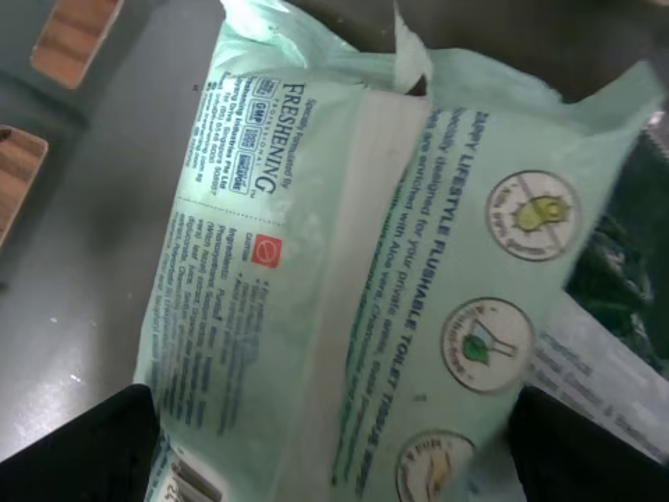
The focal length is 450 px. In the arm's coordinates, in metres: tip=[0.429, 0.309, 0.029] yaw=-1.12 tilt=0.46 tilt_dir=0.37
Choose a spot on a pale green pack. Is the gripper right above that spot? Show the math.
Pale green pack: at (333, 402)
Where the gripper would land: (324, 411)
Gap right in the image ≈ 0.001 m
Gap up in the image ≈ 0.009 m
Image right, in the arm's axes = (cos(yaw), sin(yaw)) = (cos(-1.12), sin(-1.12)) = (0.436, -0.900)
Image up, in the arm's axes = (-sin(yaw), cos(yaw)) = (0.900, 0.436)
Move = gap right · image right + gap up · image up = 0.001 · (0.436, -0.900) + 0.009 · (0.900, 0.436) = (0.009, 0.003) m
Goal = tip + move = (0.429, 0.309) + (0.009, 0.003) = (0.438, 0.312) m
Distance to move = √(0.009² + 0.003²) = 0.009 m
Lined up (within 0.02 m)? 0.009 < 0.02, so yes
